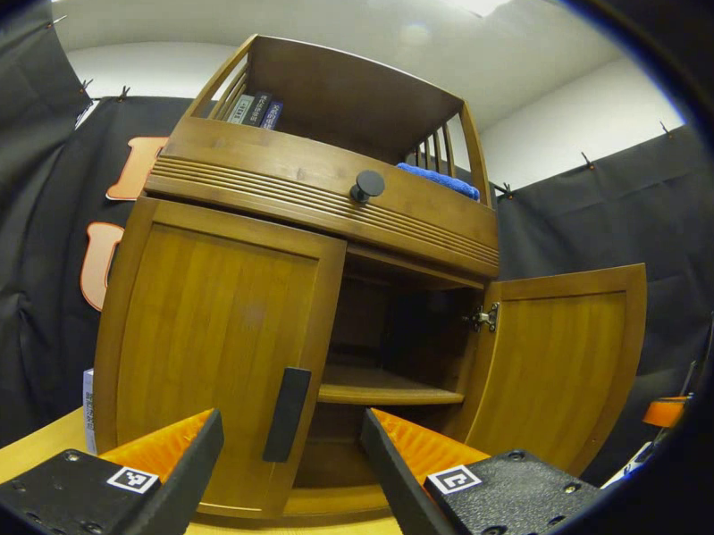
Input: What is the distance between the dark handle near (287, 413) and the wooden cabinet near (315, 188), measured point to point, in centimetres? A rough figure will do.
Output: Approximately 31 centimetres.
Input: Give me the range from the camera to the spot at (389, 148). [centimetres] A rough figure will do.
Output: Approximately 87 centimetres.
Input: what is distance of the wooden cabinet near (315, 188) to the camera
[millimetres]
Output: Approximately 355 millimetres.
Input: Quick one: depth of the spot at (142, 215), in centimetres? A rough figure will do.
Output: Approximately 26 centimetres.
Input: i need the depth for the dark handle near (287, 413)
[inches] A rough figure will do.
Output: Approximately 10 inches.
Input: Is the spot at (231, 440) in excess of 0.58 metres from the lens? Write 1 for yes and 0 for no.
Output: 0
